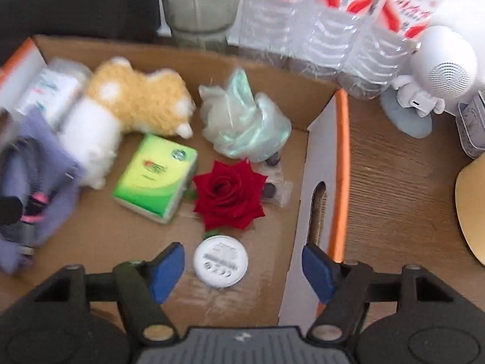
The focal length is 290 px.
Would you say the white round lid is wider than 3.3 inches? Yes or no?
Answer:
No.
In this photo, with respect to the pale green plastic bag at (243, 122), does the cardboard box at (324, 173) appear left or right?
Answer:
Right.
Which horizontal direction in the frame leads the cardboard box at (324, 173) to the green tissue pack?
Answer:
Left.
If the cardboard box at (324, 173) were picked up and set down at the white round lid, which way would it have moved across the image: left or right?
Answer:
Left.
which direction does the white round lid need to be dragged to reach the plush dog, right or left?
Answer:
Left.
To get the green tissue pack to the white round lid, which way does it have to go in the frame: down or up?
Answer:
Down.
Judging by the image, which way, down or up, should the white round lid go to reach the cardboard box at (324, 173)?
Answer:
Up.
